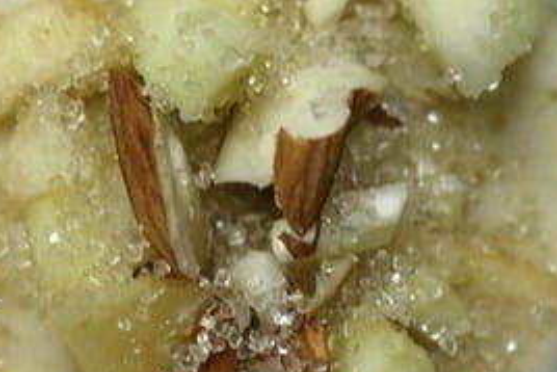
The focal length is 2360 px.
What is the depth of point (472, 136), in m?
0.18
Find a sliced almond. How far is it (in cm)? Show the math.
Position in the image: (156, 177)
Edges: (115, 69), (194, 277)
Span in pixels = sqrt((194 - 115)**2 + (277 - 69)**2) = 222 px
Real span ~ 1.6 cm
Distance from the camera = focal length * real span / span in pixels = 2360 * 1.6 / 222 = 17.0 cm
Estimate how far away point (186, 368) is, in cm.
16.8
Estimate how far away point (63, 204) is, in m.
0.17
